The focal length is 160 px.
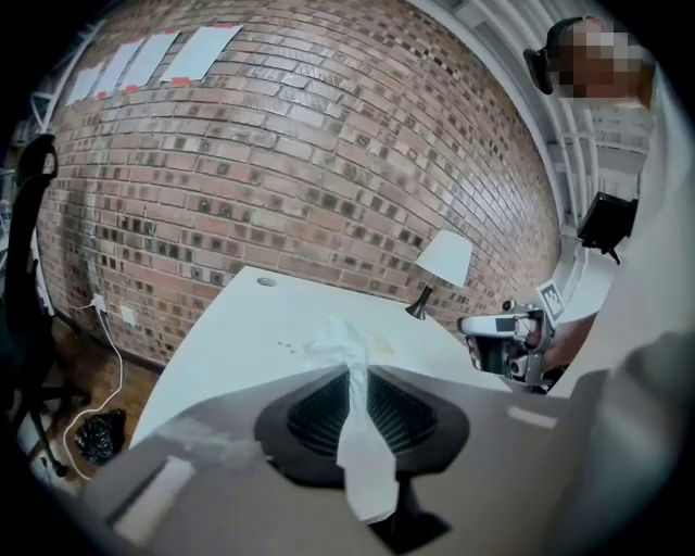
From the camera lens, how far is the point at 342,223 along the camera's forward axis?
0.56 meters

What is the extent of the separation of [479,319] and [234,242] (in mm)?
663

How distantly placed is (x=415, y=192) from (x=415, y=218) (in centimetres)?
10.5

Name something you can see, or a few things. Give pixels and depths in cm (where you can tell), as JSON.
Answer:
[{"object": "brown brick wall", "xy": [272, 141], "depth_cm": 38.5}, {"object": "crumpled white paper tissue", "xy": [364, 456]}]

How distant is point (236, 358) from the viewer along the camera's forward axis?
0.21m

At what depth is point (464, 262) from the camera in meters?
0.54

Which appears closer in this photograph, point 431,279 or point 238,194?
point 238,194

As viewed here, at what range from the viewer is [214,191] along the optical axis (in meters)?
0.39

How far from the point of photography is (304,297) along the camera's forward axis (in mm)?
473

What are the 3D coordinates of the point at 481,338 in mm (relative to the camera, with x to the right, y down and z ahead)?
(198, 86, 209)

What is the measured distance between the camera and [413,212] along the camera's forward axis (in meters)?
0.61

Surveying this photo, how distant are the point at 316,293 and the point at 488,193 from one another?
3.348 feet

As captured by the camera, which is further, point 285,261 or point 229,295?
point 285,261

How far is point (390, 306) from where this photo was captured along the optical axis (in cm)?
65.2

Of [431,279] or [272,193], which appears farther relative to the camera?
[431,279]

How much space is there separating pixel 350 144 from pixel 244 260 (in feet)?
1.74

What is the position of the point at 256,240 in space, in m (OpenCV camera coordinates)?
(-0.319, -0.141, 0.493)

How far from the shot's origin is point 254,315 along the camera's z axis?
31.4 centimetres
